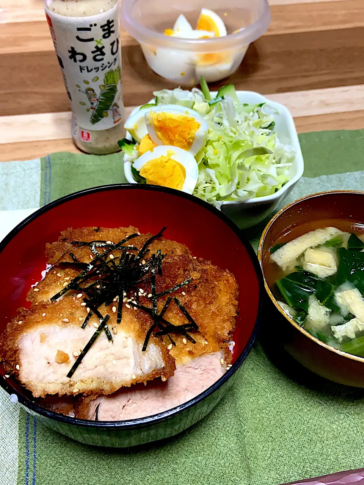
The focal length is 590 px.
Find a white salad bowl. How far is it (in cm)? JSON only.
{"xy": [265, 202], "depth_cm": 42.8}
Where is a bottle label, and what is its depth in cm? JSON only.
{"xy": [90, 65], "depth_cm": 45.7}
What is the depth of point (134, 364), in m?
0.349
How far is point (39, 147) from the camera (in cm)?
52.5
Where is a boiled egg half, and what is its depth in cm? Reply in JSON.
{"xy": [140, 121], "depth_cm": 46.9}
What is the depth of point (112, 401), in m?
0.356
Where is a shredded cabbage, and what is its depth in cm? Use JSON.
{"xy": [236, 149], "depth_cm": 47.2}
